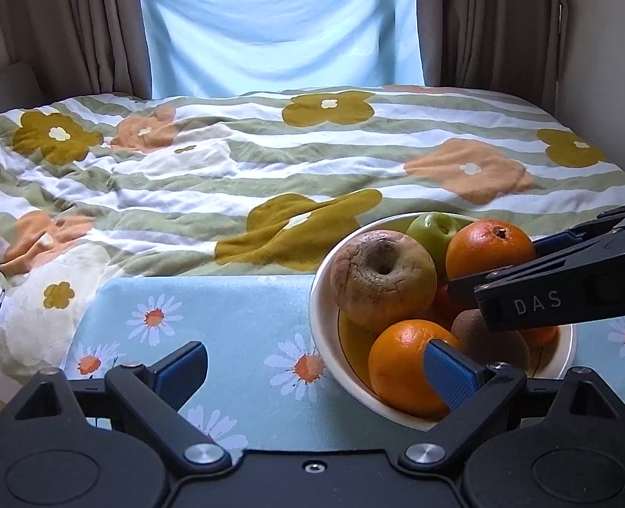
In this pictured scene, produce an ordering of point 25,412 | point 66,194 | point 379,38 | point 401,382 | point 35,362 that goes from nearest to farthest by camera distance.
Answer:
point 25,412, point 401,382, point 35,362, point 66,194, point 379,38

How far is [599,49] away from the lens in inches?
31.58

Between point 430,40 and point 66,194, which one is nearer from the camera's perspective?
point 66,194

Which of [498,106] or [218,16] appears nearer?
[498,106]

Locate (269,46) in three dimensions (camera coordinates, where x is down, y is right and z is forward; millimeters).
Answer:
(-823, -170, 1318)

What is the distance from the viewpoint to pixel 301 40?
1.306m

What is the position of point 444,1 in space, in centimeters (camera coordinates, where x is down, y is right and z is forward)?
(-92.3, 47.7, 107.5)

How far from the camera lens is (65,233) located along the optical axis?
0.734m

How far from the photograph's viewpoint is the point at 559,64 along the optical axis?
1043mm

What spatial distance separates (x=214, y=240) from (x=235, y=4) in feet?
3.585

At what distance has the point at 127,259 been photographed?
2.108 ft

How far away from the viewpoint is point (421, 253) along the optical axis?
0.789 feet

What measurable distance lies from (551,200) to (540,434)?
2.478 feet

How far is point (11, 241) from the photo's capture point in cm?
67.7

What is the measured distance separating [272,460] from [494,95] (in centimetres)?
137.1

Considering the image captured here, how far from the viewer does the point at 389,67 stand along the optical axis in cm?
137.8

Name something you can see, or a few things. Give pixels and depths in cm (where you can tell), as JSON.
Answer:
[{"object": "bowl", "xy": [321, 309], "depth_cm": 25.7}, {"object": "striped floral duvet", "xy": [246, 173], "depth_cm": 83.0}, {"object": "brown fruit", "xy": [484, 339]}, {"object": "held orange", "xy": [489, 249], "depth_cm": 19.3}, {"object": "light blue daisy cloth", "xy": [220, 309], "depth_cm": 30.5}]

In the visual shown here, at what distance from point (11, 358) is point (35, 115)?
2.758 feet
